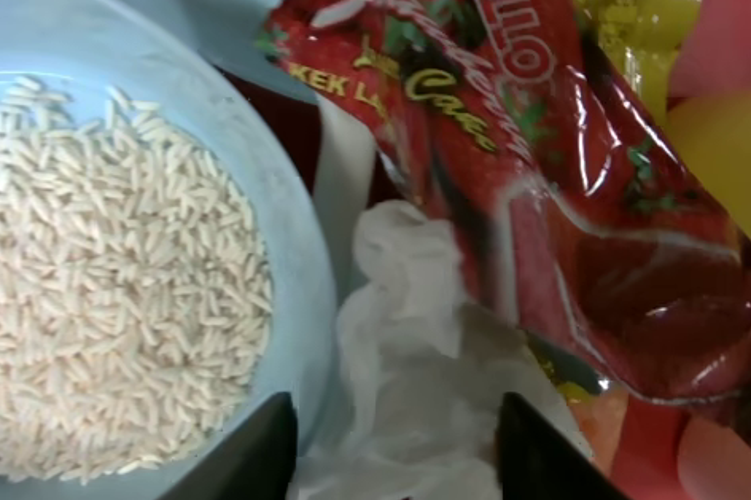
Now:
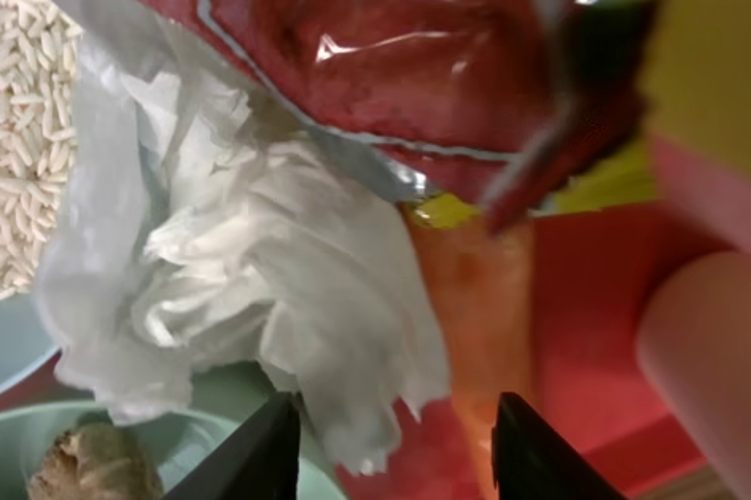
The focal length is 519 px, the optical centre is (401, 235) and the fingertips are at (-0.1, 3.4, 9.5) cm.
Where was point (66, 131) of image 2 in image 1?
[218, 319]
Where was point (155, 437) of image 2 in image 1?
out of view
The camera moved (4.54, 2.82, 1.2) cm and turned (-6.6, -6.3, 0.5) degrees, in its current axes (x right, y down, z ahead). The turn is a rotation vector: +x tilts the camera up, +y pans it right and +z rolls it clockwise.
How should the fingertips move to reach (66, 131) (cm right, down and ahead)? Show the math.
Match in image 1: (218, 319)
Lens distortion: small
With the camera's turn undone = (218, 319) rotated by (6.6, 6.3, -0.5) degrees = (282, 258)
Parallax in x = 282 - 66 = 216 px
Pixels from centre = 282 - 401 = -119 px
Depth = (focal length · move right - pixels from centre · move ahead) / parallax = (519 · 4.54 - (-119) · 1.2) / 216 = (2356.26 - (-142.8)) / 216 = 2499.06 / 216 = 11.6 cm
Right of the camera = (x - centre x) · depth / focal length = (66 - 401) · 11.6 / 519 = -7.5 cm
Down from the camera = (y - centre y) · depth / focal length = (131 - 235) · 11.6 / 519 = -2.3 cm
From the fingertips = (right, down, depth) - fingertips = (-7.5, -2.3, 11.6) - (-0.1, 3.4, 9.5) = (-7.4, -5.7, 2.1) cm
Between the fingers? no
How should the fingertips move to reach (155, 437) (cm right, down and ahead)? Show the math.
Match in image 1: out of view, so can't triangulate
Depth by eye ≈ 14.7 cm
Right of the camera ≈ -7.1 cm
Down from the camera ≈ 5.8 cm
From the fingertips = (right, down, depth) - fingertips = (-7.1, 5.8, 14.7) - (-0.1, 3.4, 9.5) = (-7.0, 2.4, 5.2) cm
Between the fingers? no
